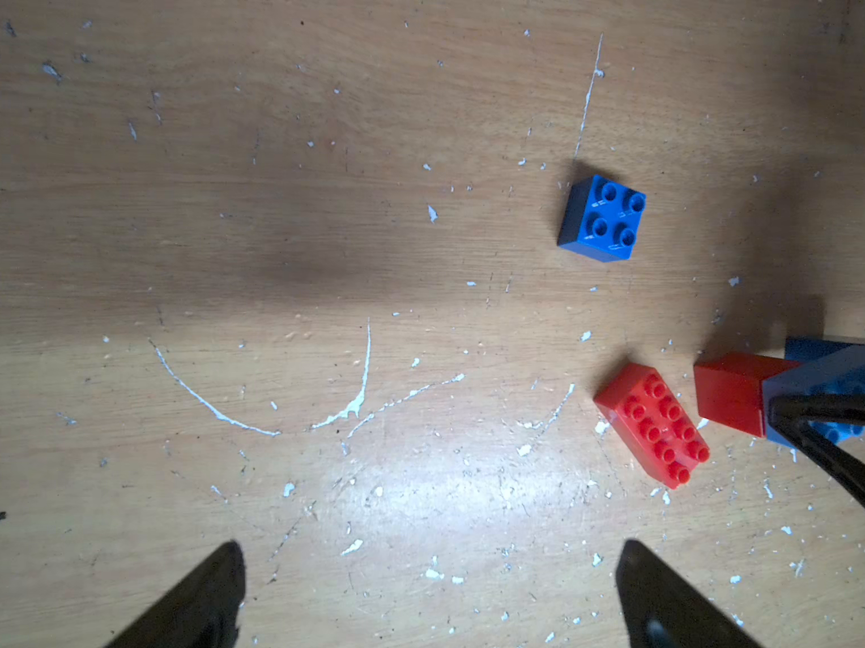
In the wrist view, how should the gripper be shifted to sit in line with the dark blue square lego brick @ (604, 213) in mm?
94 millimeters right and 55 millimeters up.
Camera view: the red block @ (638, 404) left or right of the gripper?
Right.
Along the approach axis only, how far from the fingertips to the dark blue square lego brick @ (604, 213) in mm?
136 millimeters.
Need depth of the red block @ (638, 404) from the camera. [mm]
208 millimeters.
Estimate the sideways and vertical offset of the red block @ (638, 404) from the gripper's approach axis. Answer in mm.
121 millimeters right and 35 millimeters down.
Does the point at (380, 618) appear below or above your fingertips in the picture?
Below.
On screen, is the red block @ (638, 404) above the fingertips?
Yes.
